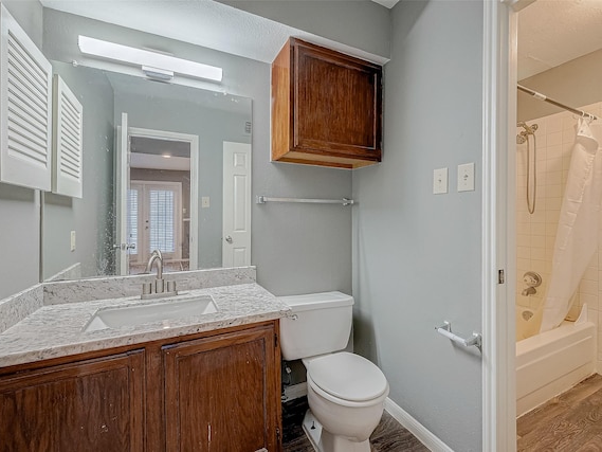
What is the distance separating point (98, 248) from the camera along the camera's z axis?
1.52m

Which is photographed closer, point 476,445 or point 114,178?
point 476,445

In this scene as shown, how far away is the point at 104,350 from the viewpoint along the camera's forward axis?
39.8 inches

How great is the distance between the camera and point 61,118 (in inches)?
54.9

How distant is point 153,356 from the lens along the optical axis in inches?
42.3

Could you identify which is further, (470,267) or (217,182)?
(217,182)

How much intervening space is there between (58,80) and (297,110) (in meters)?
1.10

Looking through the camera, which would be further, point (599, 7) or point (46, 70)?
point (599, 7)

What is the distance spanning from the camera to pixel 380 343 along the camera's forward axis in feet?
6.16

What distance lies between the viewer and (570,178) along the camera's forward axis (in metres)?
2.00

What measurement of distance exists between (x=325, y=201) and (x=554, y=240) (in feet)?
6.03

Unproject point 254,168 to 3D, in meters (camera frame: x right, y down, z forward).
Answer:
(-0.28, -0.35, 1.83)

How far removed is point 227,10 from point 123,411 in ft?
5.54

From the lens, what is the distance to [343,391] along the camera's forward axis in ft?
4.39

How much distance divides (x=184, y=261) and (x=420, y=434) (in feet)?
5.15

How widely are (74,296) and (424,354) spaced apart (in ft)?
5.73

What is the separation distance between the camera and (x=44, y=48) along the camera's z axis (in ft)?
4.71

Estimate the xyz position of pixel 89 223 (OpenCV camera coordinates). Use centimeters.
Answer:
(-104, -1, 152)

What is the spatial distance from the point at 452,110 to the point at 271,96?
3.42 feet

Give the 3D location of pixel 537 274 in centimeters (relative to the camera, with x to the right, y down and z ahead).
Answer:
(195, 40, 235)

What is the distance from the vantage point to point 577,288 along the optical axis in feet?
6.87
